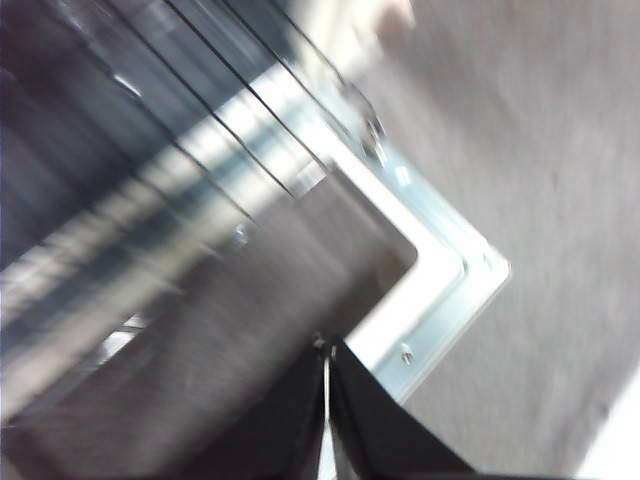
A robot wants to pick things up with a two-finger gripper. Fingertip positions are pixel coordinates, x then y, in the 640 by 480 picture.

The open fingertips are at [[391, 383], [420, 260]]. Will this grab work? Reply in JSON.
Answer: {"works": false, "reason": "too_narrow"}

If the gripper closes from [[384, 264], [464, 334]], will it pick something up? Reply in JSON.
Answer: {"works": true}

